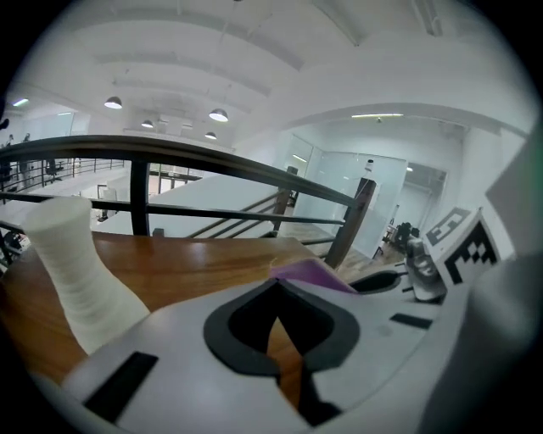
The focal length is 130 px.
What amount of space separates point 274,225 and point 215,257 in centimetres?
209.3

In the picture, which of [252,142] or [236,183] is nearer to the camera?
[236,183]

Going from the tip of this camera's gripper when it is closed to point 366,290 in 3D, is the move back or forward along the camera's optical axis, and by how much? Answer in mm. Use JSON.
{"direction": "forward", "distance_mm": 35}

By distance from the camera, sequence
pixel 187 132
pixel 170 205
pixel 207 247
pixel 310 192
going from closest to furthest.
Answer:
pixel 207 247 < pixel 170 205 < pixel 310 192 < pixel 187 132

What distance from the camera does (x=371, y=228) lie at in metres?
2.618

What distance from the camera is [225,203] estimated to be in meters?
1.888

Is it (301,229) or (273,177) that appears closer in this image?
(273,177)

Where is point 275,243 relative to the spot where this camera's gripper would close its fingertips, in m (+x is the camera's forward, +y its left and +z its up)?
(0.404, 0.000, -0.058)

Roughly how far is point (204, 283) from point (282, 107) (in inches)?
133.31

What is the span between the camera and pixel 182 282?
224 millimetres

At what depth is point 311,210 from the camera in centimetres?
396.6

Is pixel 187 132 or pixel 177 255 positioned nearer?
pixel 177 255

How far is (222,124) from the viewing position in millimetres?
4311

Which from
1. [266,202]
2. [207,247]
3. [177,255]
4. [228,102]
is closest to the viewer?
[177,255]

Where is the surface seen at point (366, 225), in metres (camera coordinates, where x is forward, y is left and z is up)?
(2.723, -2.263, -0.212)

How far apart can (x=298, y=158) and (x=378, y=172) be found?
220.5 centimetres

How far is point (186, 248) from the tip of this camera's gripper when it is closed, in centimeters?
34.4

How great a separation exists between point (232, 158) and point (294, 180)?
0.306m

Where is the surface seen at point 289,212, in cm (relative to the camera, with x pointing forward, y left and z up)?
(411.1, -53.4, 13.2)

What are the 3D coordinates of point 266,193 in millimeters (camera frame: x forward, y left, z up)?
(2232, 113, 402)

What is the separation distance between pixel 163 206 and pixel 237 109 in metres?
4.934

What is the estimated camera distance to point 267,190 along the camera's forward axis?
7.297 feet

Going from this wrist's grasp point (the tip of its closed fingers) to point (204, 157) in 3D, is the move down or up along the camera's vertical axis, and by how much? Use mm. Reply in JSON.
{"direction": "up", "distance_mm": 250}

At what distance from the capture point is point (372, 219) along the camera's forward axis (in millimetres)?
2592

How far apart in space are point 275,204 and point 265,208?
0.216 m

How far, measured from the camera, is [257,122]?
3347 mm

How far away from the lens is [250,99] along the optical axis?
122.39 inches
